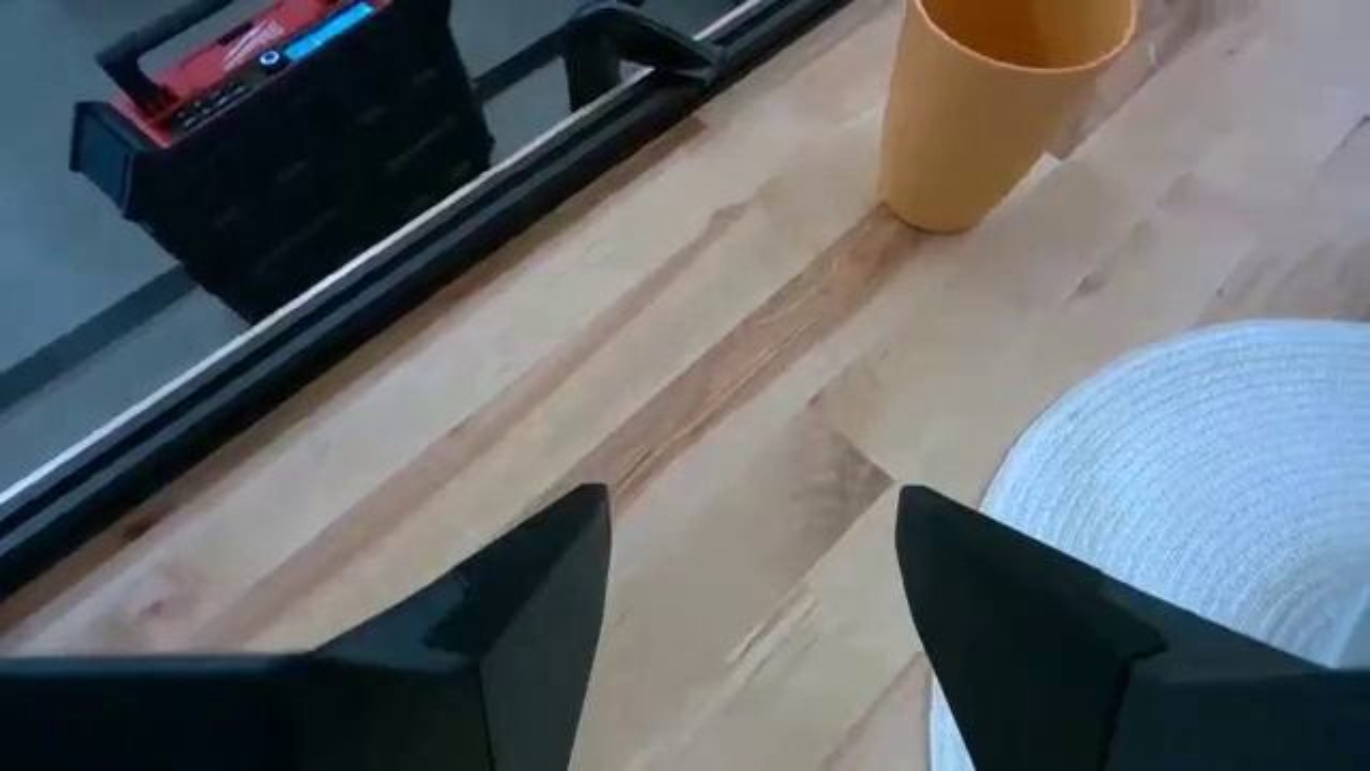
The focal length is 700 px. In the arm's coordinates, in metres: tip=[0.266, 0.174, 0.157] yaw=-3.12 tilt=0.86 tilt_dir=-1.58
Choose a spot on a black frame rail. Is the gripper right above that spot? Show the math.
Black frame rail: pixel (101, 478)
Where the gripper would land: (709, 660)
Error right in the picture: about -0.230 m
Error up in the picture: about 0.061 m
Picture right, in the arm's axes = (cos(yaw), sin(yaw)) = (cos(-3.12), sin(-3.12)) = (-1.000, -0.022)
Picture up, in the arm's axes = (-sin(yaw), cos(yaw)) = (0.022, -1.000)
Move = error right * picture right + error up * picture up = -0.230 * (-1.000, -0.022) + 0.061 * (0.022, -1.000) = (0.231, -0.056) m
New position = tip + move = (0.266, 0.174) + (0.231, -0.056) = (0.497, 0.118) m
Distance to move = sqrt(0.231^2 + (-0.056)^2) = 0.238 m
Lined up (within 0.02 m)? 0.238 >= 0.02, so no
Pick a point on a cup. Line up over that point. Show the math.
Cup: pixel (945, 150)
Where the gripper would land: (709, 660)
Error right in the picture: about 0.098 m
Error up in the picture: about 0.190 m
Picture right, in the arm's axes = (cos(yaw), sin(yaw)) = (cos(-3.12), sin(-3.12)) = (-1.000, -0.022)
Picture up, in the arm's axes = (-sin(yaw), cos(yaw)) = (0.022, -1.000)
Move = error right * picture right + error up * picture up = 0.098 * (-1.000, -0.022) + 0.190 * (0.022, -1.000) = (-0.094, -0.192) m
New position = tip + move = (0.266, 0.174) + (-0.094, -0.192) = (0.172, -0.018) m
Distance to move = sqrt((-0.094)^2 + (-0.192)^2) = 0.214 m
Already lined up (within 0.02 m)? 0.214 >= 0.02, so no
